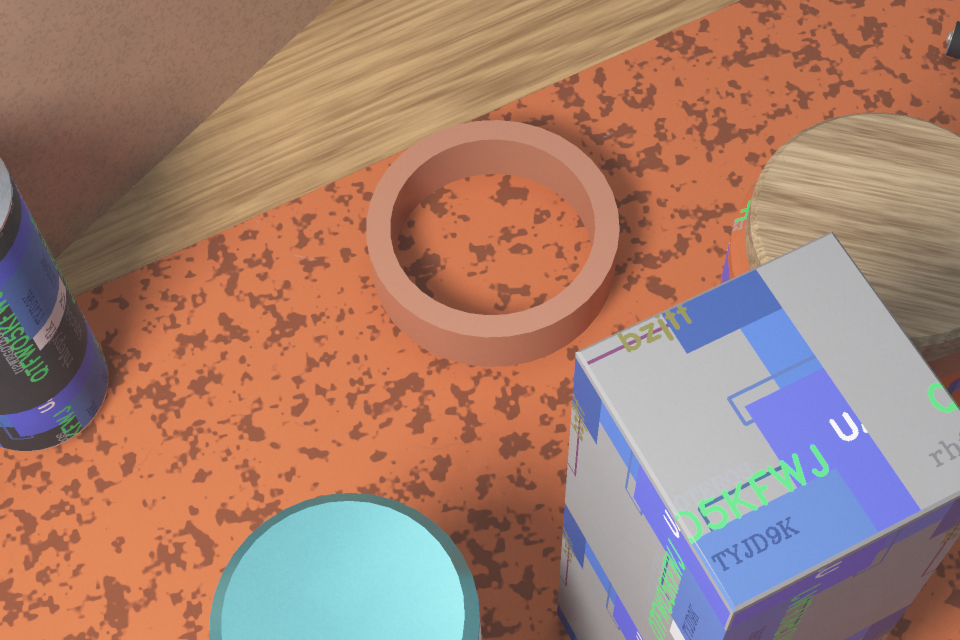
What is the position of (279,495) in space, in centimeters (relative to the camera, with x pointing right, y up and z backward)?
(-7.1, -6.2, -56.1)

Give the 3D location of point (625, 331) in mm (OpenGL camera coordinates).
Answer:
(34, -3, -363)

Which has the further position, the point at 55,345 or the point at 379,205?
the point at 379,205

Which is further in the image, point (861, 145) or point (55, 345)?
point (55, 345)

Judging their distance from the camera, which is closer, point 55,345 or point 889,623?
point 889,623

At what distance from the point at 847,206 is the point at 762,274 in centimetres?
10.3

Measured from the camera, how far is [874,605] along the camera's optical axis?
405 millimetres

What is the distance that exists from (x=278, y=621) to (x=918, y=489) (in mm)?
177

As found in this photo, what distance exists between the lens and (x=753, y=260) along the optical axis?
0.462 meters

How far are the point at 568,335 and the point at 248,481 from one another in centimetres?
12.8

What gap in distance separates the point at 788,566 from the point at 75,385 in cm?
29.7

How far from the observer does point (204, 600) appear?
0.543m

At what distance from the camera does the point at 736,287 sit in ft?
1.206

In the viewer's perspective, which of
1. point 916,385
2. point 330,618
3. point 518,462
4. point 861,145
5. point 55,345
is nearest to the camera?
point 916,385

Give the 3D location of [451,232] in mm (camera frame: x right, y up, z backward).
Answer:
(-11, 34, -610)

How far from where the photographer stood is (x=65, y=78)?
54.9 cm

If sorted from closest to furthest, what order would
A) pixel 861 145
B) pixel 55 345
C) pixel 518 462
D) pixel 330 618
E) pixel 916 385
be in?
1. pixel 916 385
2. pixel 330 618
3. pixel 861 145
4. pixel 55 345
5. pixel 518 462

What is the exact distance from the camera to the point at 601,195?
58.8 centimetres

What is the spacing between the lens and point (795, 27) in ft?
2.142

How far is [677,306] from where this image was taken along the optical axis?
1.200 feet

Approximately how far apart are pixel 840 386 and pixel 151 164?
1.150ft

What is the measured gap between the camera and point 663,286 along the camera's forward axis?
597 millimetres

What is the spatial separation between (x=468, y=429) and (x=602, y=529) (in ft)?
0.529
